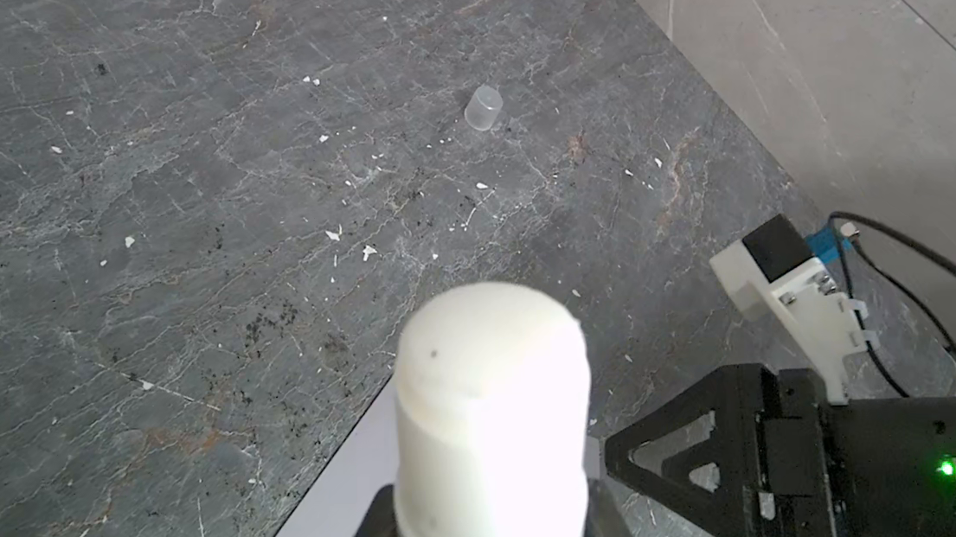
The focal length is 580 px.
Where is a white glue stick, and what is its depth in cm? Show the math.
Location: (491, 347)
Edge pixels: (395, 510), (585, 510)
Size in the image = 585 - 395 = 190 px
Physical size ≈ 2.3 cm
Depth = focal length * physical size / size in the image = 580 * 2.3 / 190 = 7.0 cm
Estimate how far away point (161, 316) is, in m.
0.31
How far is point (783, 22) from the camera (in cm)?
68.0
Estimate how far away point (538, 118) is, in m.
0.53
